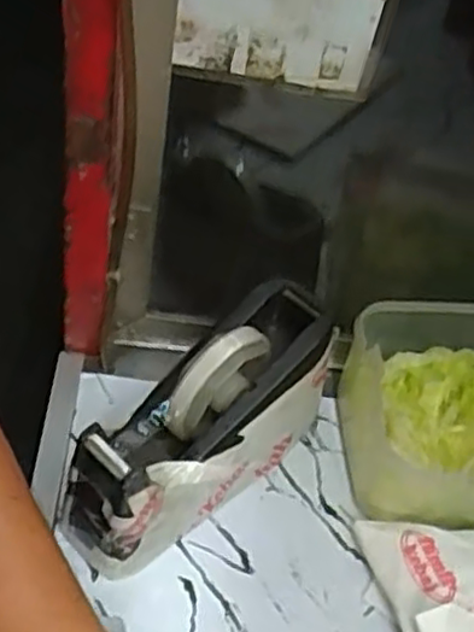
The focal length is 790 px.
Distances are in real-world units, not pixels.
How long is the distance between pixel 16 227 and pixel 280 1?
25.9 centimetres

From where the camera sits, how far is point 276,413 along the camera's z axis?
516 mm

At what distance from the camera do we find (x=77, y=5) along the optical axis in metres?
0.384

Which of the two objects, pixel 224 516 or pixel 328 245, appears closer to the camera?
pixel 224 516

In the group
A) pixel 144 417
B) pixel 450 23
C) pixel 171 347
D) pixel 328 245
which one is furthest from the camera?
pixel 450 23

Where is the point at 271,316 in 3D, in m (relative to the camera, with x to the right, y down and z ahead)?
(0.023, 0.000, 0.541)

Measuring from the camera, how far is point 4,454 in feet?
1.333

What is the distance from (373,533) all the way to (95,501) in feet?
0.607

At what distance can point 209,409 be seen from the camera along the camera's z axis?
1.645ft

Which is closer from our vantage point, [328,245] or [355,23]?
[355,23]

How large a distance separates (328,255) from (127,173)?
258 mm

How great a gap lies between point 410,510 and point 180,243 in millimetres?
257

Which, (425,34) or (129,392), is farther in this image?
(425,34)

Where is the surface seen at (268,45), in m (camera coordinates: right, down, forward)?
(0.017, -0.145, 0.420)

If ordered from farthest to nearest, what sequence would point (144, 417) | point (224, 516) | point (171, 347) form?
point (171, 347) → point (224, 516) → point (144, 417)

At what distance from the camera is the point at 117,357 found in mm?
606

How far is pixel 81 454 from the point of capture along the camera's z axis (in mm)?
445

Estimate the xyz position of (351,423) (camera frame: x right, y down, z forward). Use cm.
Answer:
(8.5, 8.0, 60.7)

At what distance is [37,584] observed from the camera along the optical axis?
0.386 metres

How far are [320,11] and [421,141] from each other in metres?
0.381

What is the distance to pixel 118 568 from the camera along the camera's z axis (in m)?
0.492

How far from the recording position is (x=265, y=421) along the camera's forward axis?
51.2cm

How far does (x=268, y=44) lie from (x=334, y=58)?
37 mm
